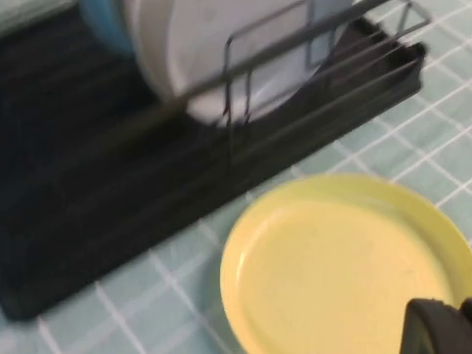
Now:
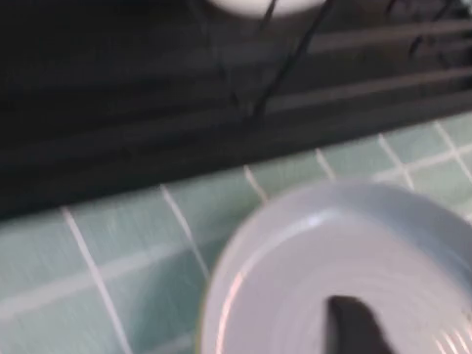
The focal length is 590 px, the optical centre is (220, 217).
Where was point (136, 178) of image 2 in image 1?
[177, 217]
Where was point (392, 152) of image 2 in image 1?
[344, 148]
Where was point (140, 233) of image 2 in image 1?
[190, 248]
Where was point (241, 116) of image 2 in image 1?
[234, 159]
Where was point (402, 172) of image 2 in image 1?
[352, 159]
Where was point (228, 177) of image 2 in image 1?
[236, 199]
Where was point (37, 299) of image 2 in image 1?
[142, 300]
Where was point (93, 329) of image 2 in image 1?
[176, 308]
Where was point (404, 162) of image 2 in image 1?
[353, 152]
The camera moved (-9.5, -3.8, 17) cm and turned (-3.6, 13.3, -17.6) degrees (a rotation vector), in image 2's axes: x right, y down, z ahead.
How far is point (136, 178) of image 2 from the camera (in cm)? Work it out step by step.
Match in image 1: (177, 217)
Lens distortion: small
Without the rotation = (177, 217) rotated by (3.6, -13.3, 17.6) degrees = (44, 144)
Disparity in x = 44 - 136 = -92 px
Pixels from centre = 44 - 220 = -176 px
Depth = (focal length · move right - pixels from centre · move ahead) / disparity = (590 · (-9.5) - (-176) · 17) / (-92) = (-5605 - (-2992)) / (-92) = -2613 / (-92) = 28.4 cm
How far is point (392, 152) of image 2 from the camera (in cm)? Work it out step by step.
Match in image 1: (344, 148)
Lens distortion: small
Without the rotation = (344, 148) rotated by (3.6, -13.3, 17.6) degrees = (228, 132)
Disparity in x = 228 - 392 = -164 px
Pixels from centre = 228 - 220 = 8 px
Depth = (focal length · move right - pixels from centre · move ahead) / disparity = (590 · (-9.5) - 8 · 17) / (-164) = (-5605 - 136) / (-164) = -5741 / (-164) = 35.0 cm
